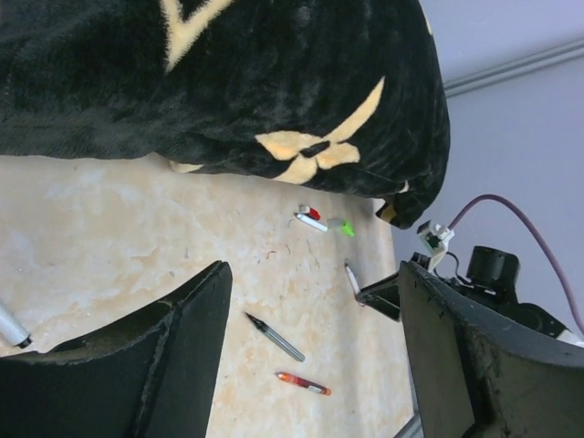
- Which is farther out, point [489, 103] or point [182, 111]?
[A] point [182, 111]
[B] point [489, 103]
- B
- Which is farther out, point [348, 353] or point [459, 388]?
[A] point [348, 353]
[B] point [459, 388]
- A
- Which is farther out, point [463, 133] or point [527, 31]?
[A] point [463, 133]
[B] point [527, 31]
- A
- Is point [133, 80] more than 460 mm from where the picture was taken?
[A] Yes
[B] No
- B
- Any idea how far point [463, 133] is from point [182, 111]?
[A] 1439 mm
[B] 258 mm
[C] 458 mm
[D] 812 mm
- D
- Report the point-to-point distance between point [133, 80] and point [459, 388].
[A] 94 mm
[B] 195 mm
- B
